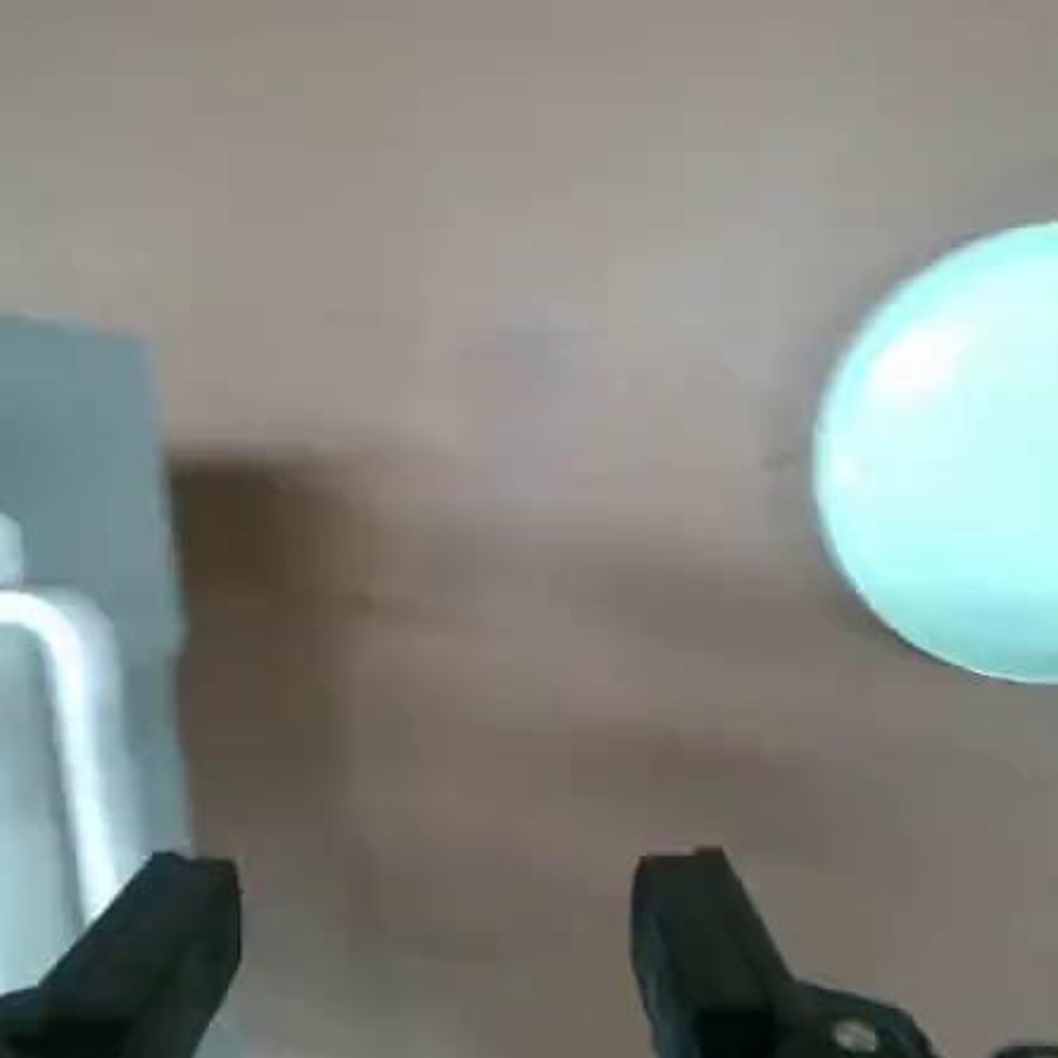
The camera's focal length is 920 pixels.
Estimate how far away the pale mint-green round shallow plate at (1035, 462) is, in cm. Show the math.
Actual span: about 18.9 cm
Edge pixels: (1034, 227), (1034, 681)
Apparent span = 681 - 227 = 454 px
Depth = focal length * actual span / apparent span = 920 * 18.9 / 454 = 38.3 cm
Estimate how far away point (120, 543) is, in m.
0.29
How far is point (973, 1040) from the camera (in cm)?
42.8
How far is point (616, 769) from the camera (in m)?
0.45
